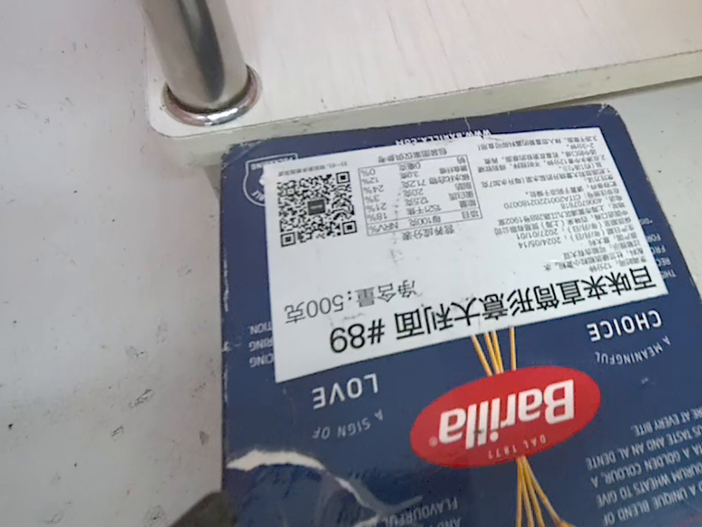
pixel column 351, row 177 or pixel column 596, row 399 nearer to camera
Pixel column 596, row 399
Could you estimate how far pixel column 671, row 270 is from the camera in millimeters? No need to be exact.
179 millimetres
is pixel column 327, row 25 nearer to camera compared to pixel column 71, row 72
(Y/N)
Y
Am I right that pixel column 104, row 501 is closer to the camera than pixel column 361, row 487, or not? (Y/N)
N
Find the real distance, not the image one, between pixel column 327, row 25 and pixel column 104, row 501. [millimeters] No need to be exact.
170 millimetres
